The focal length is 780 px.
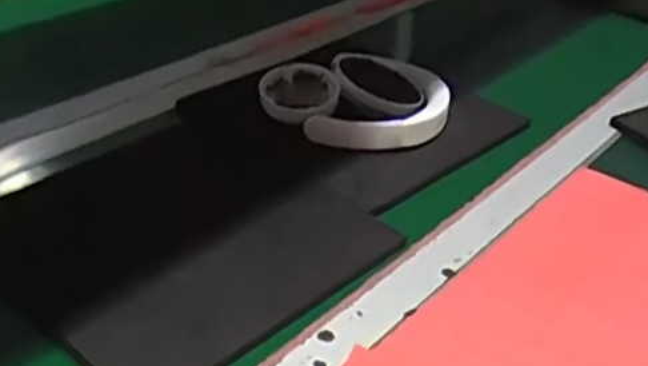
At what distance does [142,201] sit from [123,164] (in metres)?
0.038

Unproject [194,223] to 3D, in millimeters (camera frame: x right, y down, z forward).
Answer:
(-109, 34, 654)

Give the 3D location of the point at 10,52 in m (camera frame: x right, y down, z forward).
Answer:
(-0.416, -0.172, 1.035)

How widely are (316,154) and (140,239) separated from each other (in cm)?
17.0

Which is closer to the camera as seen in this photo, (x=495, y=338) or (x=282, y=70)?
(x=495, y=338)

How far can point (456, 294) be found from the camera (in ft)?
1.889

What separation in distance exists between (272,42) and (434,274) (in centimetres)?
40.7

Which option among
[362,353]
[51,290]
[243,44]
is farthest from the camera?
[243,44]

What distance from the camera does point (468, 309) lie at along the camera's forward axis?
0.556 meters

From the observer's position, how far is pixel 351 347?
504mm

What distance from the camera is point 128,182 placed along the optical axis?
657mm

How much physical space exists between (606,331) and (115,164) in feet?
1.349

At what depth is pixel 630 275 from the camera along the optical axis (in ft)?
1.878

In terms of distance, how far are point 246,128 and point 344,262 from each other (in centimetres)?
16.8

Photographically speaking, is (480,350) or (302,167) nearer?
(480,350)

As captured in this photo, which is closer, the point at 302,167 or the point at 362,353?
the point at 362,353

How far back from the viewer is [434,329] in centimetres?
53.0

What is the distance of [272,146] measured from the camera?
27.20 inches

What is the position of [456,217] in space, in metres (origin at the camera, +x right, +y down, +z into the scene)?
(0.113, 0.029, 0.659)

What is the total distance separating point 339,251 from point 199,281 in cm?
11.4

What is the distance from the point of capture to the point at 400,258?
1.970ft

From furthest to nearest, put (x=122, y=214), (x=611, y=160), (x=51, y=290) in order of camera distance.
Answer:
(x=611, y=160)
(x=122, y=214)
(x=51, y=290)

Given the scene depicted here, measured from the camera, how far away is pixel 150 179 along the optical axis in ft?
2.177
